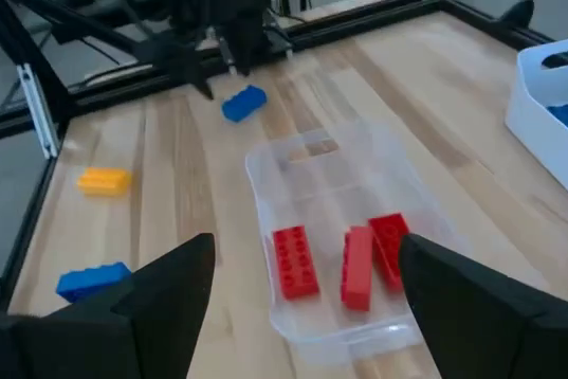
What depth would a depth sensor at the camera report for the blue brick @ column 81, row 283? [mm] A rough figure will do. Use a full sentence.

The camera is separated from the blue brick @ column 81, row 283 by 323mm.

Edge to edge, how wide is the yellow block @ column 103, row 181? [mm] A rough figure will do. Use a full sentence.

The physical width of the yellow block @ column 103, row 181 comes out to 35mm.

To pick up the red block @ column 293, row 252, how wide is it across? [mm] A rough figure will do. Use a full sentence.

In reality, the red block @ column 293, row 252 is 30mm wide.

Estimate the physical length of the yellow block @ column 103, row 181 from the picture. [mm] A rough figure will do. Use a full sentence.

Physically, the yellow block @ column 103, row 181 is about 69mm in length.

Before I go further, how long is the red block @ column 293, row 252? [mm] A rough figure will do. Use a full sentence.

At its longest, the red block @ column 293, row 252 measures roughly 63mm.

